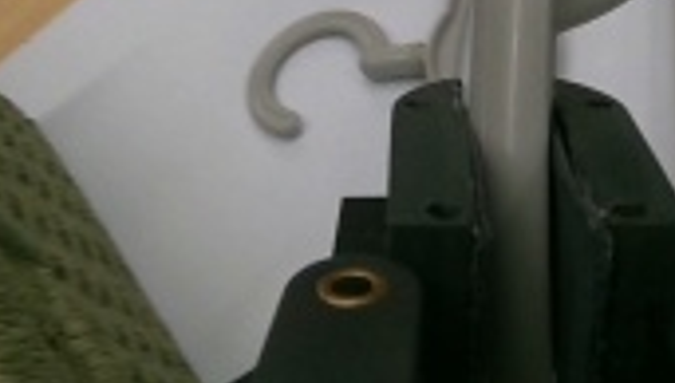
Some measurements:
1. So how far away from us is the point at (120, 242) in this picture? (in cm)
About 36.3cm
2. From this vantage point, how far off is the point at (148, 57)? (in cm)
About 41.2cm
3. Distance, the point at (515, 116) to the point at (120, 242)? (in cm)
About 29.8cm
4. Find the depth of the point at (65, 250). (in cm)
About 30.1cm
